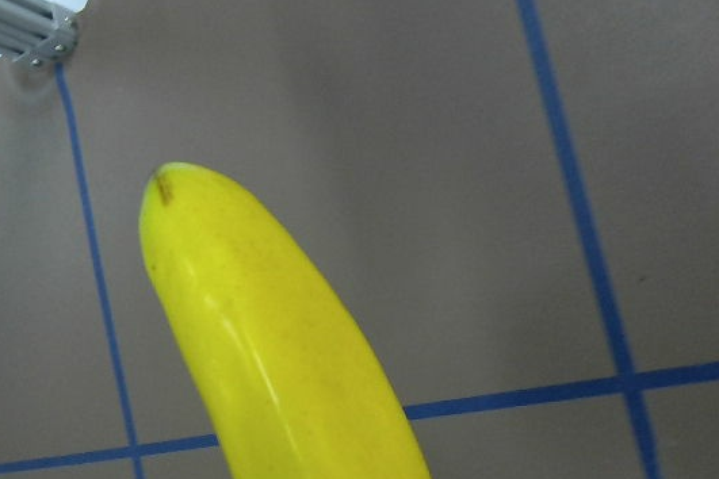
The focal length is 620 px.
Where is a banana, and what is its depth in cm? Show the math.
Position in the image: (312, 425)
Endpoints: (216, 429), (381, 368)
Apparent size = √((381 − 216)² + (429 − 368)²) = 176 px
Actual size ≈ 4.2 cm
Distance = focal length × actual size / apparent size = 620 × 4.2 / 176 = 14.8 cm
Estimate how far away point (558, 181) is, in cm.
37.4
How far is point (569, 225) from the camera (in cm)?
37.2
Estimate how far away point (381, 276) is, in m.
0.430
